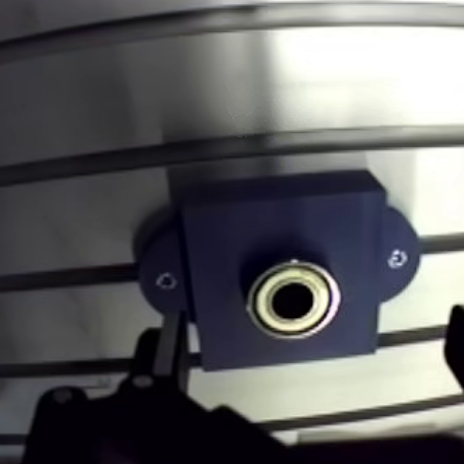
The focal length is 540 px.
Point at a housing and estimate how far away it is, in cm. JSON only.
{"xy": [237, 223], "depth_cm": 19.3}
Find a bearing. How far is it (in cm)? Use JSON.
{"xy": [296, 268], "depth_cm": 19.5}
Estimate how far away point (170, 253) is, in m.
0.215
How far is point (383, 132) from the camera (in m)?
0.208
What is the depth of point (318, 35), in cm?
18.3
